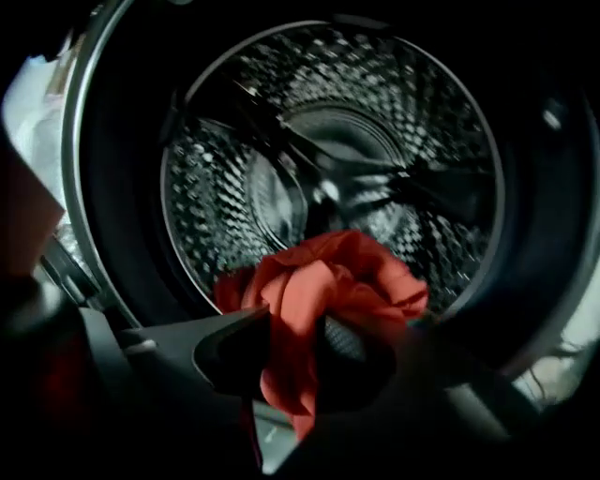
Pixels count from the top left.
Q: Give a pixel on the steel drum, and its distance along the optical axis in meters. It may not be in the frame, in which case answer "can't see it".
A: (328, 158), 0.361 m
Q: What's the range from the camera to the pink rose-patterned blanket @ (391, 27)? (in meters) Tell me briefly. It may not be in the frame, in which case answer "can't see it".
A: can't see it
